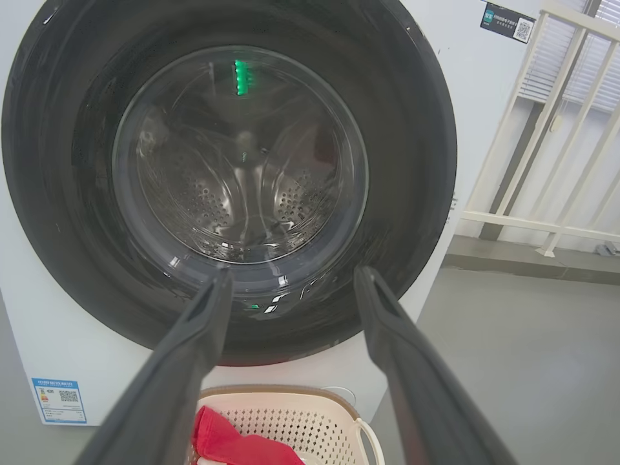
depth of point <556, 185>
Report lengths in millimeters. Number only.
1482
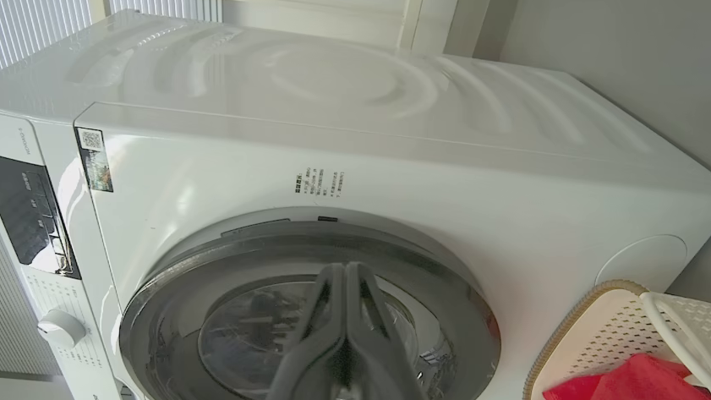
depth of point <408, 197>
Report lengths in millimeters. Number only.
411
